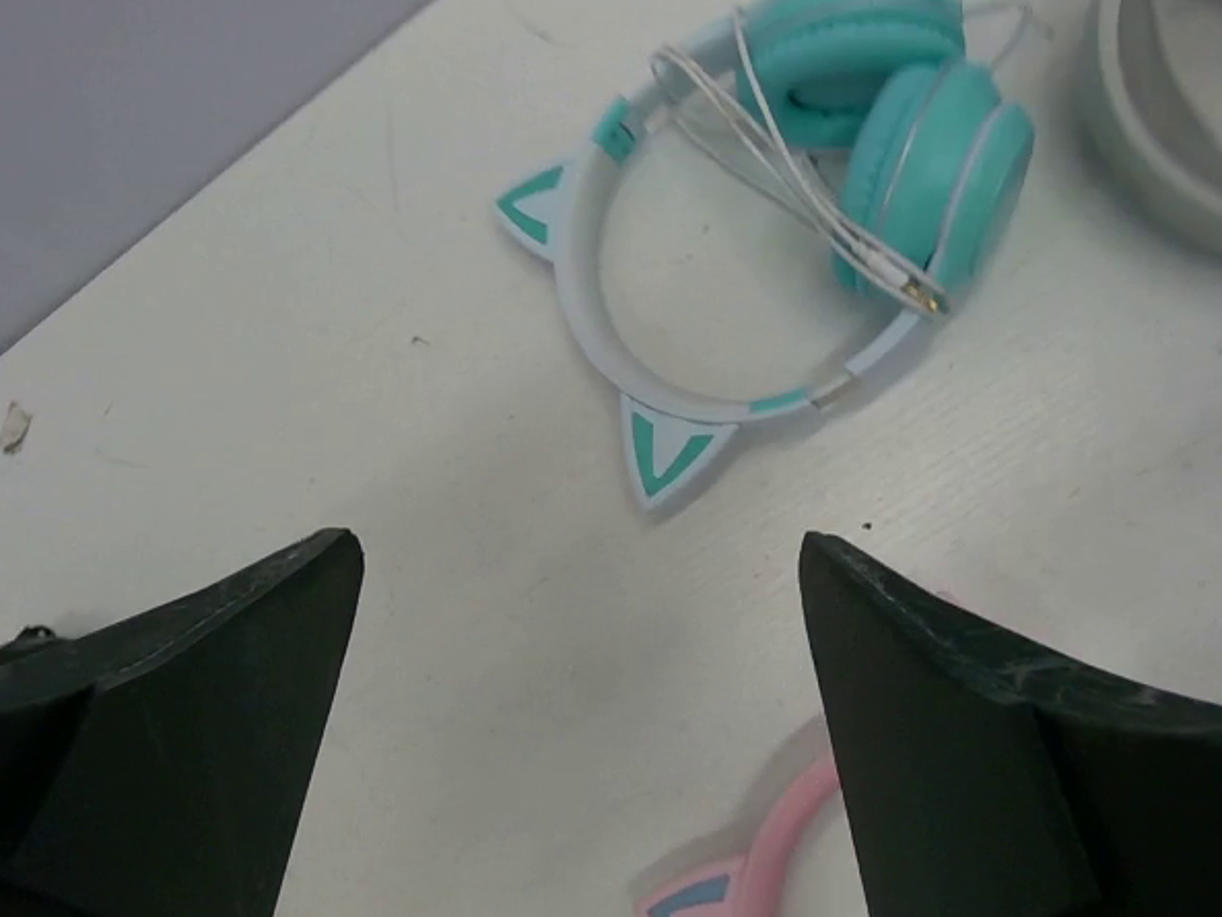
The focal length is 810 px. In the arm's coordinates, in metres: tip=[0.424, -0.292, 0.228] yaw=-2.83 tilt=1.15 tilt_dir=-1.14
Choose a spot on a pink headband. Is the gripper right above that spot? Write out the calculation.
Pink headband: pixel (728, 903)
Spot straight below the gripper: (715, 616)
Gap right in the image ≈ 0.004 m
Gap up in the image ≈ -0.107 m
Image right, in the arm's axes = (cos(yaw), sin(yaw)) = (cos(-2.83), sin(-2.83)) = (-0.952, -0.307)
Image up, in the arm's axes = (-sin(yaw), cos(yaw)) = (0.307, -0.952)
Move = gap right × image right + gap up × image up = 0.004 × (-0.952, -0.307) + (-0.107) × (0.307, -0.952) = (-0.037, 0.101) m
Target = tip + move = (0.424, -0.292) + (-0.037, 0.101) = (0.387, -0.191) m
Distance to move = √((-0.037)² + 0.101²) = 0.108 m
Lined up (within 0.02 m)? 0.108 ≥ 0.02, so no
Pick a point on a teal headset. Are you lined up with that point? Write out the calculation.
Teal headset: pixel (860, 69)
Spot straight below the gripper: (715, 616)
Gap right in the image ≈ 0.069 m
Gap up in the image ≈ 0.195 m
Image right, in the arm's axes = (cos(yaw), sin(yaw)) = (cos(-2.83), sin(-2.83)) = (-0.952, -0.307)
Image up, in the arm's axes = (-sin(yaw), cos(yaw)) = (0.307, -0.952)
Move = gap right × image right + gap up × image up = 0.069 × (-0.952, -0.307) + 0.195 × (0.307, -0.952) = (-0.006, -0.207) m
Target = tip + move = (0.424, -0.292) + (-0.006, -0.207) = (0.418, -0.499) m
Distance to move = √((-0.006)² + (-0.207)²) = 0.207 m
Lined up (within 0.02 m)? 0.207 ≥ 0.02, so no
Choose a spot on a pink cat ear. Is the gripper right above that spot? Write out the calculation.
Pink cat ear: pixel (687, 913)
Spot straight below the gripper: (715, 616)
Gap right in the image ≈ -0.011 m
Gap up in the image ≈ -0.113 m
Image right, in the arm's axes = (cos(yaw), sin(yaw)) = (cos(-2.83), sin(-2.83)) = (-0.952, -0.307)
Image up, in the arm's axes = (-sin(yaw), cos(yaw)) = (0.307, -0.952)
Move = gap right × image right + gap up × image up = -0.011 × (-0.952, -0.307) + (-0.113) × (0.307, -0.952) = (-0.024, 0.111) m
Target = tip + move = (0.424, -0.292) + (-0.024, 0.111) = (0.400, -0.181) m
Distance to move = √((-0.024)² + 0.111²) = 0.114 m
Lined up (within 0.02 m)? 0.114 ≥ 0.02, so no
